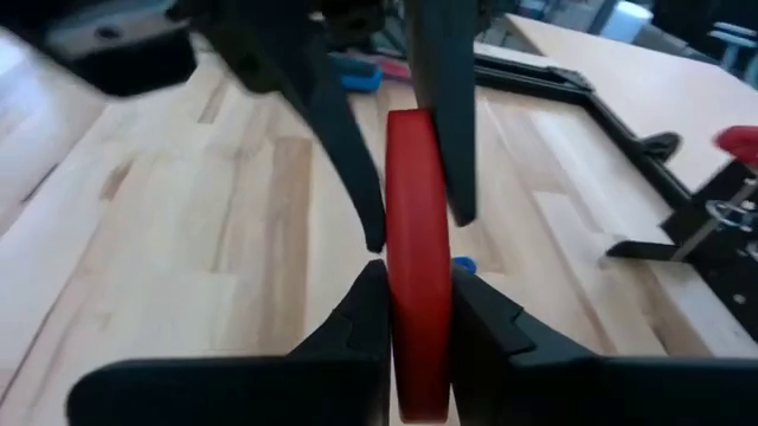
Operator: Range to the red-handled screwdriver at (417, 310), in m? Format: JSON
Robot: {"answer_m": 0.080}
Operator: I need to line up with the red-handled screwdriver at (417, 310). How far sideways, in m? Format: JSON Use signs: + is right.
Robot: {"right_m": -0.004}
